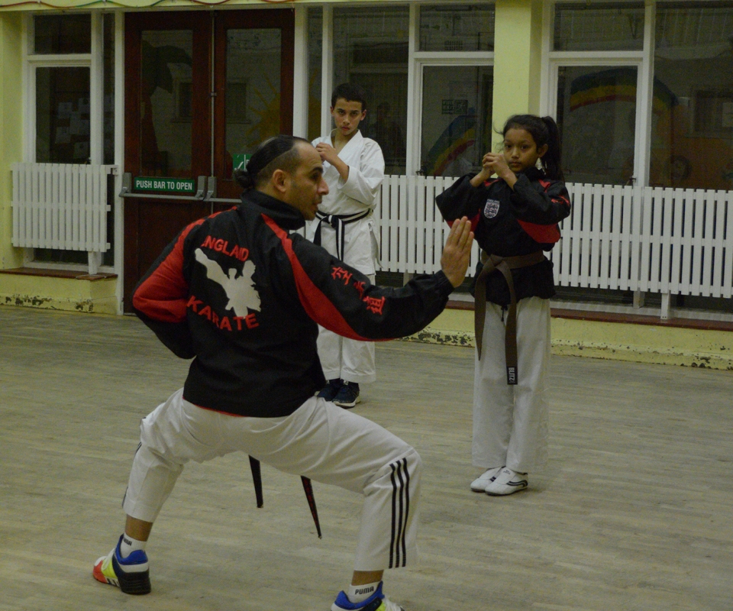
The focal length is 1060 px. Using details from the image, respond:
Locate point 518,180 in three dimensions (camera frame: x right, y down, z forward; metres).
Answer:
(0.62, -0.50, 4.27)

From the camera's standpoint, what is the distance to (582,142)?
830 centimetres

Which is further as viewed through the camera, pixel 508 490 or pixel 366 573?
pixel 508 490

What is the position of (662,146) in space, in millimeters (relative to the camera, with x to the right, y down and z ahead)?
(2263, -1218, 8094)

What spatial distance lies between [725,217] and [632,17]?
5.54 feet

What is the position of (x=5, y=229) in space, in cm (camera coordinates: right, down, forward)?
(-331, -70, 970)

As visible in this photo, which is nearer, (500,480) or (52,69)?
(500,480)

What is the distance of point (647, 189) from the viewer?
775 cm

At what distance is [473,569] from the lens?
12.0 feet

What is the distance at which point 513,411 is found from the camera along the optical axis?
15.1 feet

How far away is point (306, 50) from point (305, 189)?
594 centimetres

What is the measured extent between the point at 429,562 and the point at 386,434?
79 centimetres

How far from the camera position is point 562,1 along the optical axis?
8180 millimetres

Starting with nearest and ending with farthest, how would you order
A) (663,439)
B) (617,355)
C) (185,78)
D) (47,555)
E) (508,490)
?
(47,555), (508,490), (663,439), (617,355), (185,78)

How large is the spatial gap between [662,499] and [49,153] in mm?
7224

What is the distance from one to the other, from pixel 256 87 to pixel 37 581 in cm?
626

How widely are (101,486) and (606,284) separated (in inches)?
182

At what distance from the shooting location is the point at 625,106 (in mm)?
8156

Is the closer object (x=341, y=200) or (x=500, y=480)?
(x=500, y=480)

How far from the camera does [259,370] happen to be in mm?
3064

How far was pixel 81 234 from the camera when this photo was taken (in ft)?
31.0

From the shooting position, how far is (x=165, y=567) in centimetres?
361

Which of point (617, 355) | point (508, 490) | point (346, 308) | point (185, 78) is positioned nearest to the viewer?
point (346, 308)
